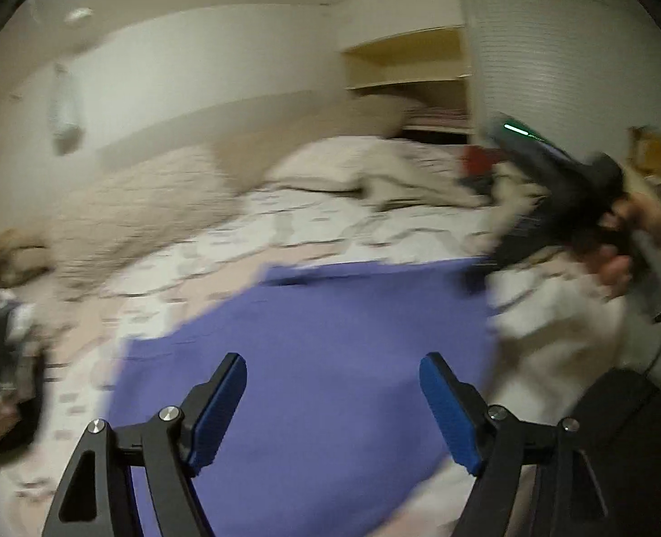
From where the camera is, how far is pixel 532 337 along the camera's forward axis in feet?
0.878

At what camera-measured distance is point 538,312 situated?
0.297m

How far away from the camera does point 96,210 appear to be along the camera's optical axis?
62.8 centimetres

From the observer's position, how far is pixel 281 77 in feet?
3.883

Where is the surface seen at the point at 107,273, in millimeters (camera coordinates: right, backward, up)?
(-655, -625, -5)

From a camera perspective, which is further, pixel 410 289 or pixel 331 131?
pixel 331 131

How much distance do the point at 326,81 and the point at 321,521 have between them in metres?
1.746

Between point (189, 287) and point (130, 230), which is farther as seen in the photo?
point (130, 230)

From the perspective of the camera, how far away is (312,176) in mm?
802

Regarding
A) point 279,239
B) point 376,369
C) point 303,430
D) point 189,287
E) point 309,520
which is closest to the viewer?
point 309,520

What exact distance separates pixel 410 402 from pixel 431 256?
0.929ft

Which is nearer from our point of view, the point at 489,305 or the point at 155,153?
the point at 489,305

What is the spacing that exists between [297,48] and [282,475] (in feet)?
5.533

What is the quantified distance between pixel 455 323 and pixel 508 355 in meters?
0.080

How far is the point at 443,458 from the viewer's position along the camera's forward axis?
18.1 cm

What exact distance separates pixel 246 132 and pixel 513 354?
1353mm

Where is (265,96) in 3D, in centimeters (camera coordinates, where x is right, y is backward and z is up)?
(-32.2, -117.7, 86.7)

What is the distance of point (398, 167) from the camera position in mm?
653

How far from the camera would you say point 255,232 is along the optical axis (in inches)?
26.45

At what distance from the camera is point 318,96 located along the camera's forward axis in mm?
1351

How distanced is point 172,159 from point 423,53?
143.8cm

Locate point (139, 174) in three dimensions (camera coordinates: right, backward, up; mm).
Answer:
(-647, -741, 330)

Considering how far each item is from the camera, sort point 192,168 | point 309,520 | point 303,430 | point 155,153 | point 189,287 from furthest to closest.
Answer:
point 155,153, point 192,168, point 189,287, point 303,430, point 309,520
